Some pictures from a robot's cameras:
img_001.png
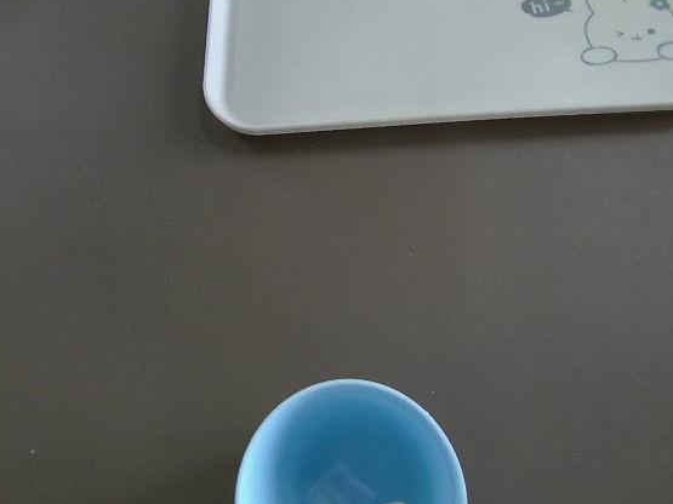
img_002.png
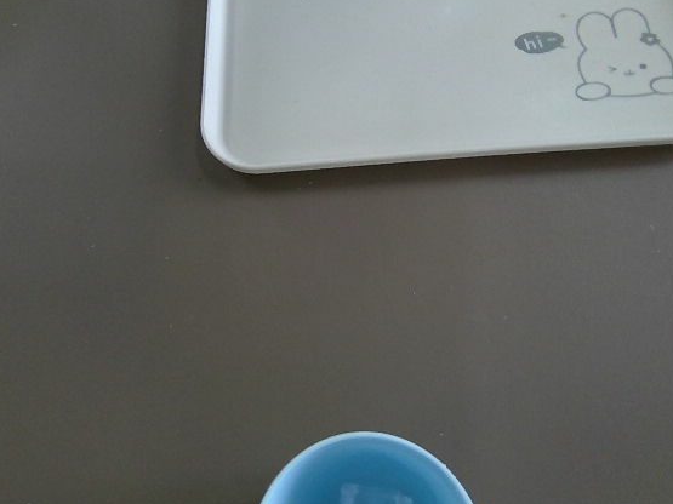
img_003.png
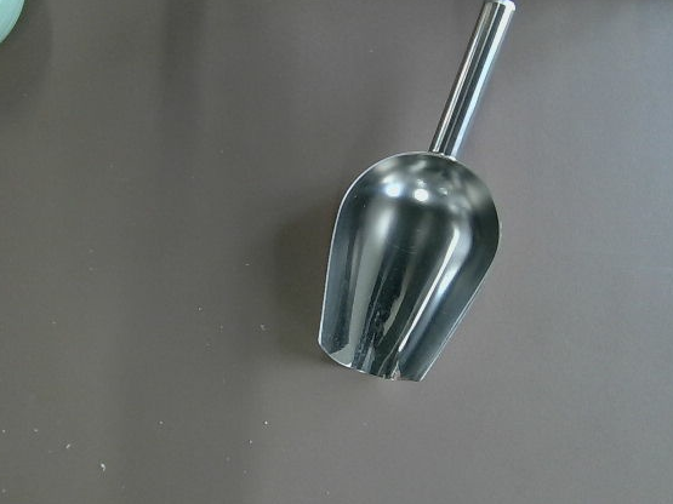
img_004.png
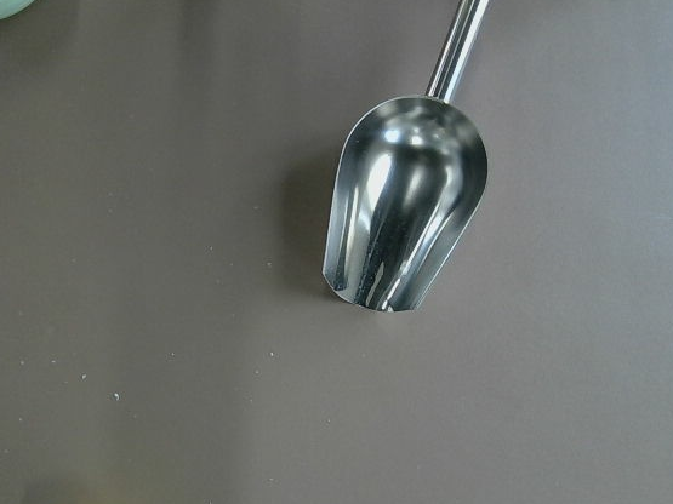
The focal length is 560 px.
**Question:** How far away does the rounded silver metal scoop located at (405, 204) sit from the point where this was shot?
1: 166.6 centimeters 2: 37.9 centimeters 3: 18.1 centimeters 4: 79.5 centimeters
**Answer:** 2: 37.9 centimeters

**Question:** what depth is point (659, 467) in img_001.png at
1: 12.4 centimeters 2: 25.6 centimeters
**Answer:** 2: 25.6 centimeters

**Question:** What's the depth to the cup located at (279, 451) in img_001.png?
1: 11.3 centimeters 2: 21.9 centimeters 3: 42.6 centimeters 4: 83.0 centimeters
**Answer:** 2: 21.9 centimeters

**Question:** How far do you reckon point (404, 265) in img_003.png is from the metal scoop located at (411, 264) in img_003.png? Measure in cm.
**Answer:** 0.5 centimeters

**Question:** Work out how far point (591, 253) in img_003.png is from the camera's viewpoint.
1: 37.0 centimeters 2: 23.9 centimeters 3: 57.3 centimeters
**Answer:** 1: 37.0 centimeters

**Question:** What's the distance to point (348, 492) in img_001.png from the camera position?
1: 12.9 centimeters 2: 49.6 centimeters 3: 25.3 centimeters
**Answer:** 3: 25.3 centimeters

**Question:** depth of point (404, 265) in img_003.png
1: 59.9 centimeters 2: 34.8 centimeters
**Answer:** 2: 34.8 centimeters

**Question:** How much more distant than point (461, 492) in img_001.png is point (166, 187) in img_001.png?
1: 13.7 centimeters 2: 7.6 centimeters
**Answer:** 1: 13.7 centimeters

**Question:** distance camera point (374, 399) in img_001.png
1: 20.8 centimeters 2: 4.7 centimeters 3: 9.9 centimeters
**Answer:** 1: 20.8 centimeters

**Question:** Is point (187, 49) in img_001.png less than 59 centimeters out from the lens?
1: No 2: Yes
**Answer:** 2: Yes

